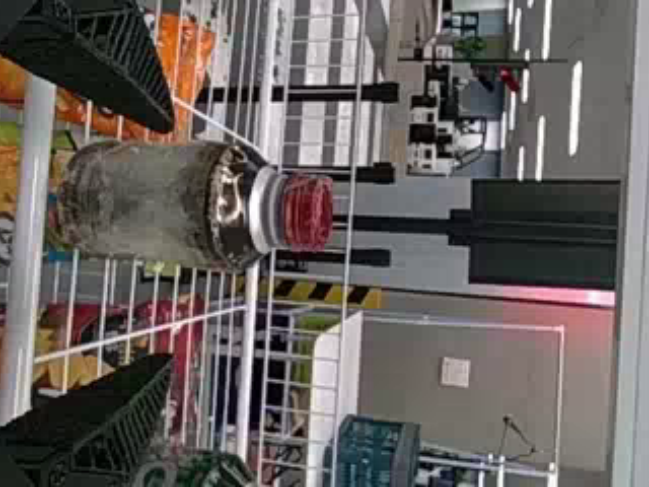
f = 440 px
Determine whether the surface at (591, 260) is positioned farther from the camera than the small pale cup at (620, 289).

No small pale cup visible

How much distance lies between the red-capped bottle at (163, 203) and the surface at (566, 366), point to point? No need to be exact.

2.1 m

